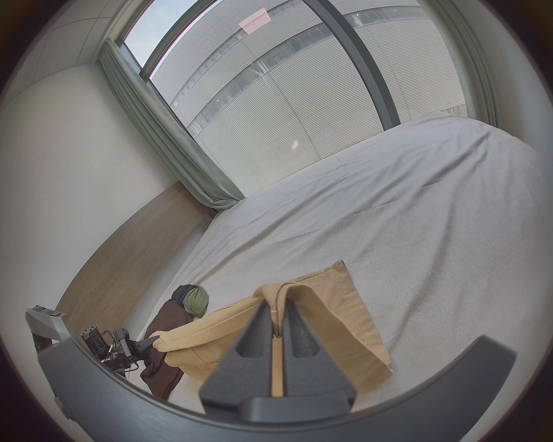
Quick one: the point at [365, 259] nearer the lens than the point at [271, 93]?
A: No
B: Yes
B
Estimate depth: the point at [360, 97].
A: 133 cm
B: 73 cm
B
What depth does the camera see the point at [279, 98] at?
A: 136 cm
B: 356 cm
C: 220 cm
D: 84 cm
D
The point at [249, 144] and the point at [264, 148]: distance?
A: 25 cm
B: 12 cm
B
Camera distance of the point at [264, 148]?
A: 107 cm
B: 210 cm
A
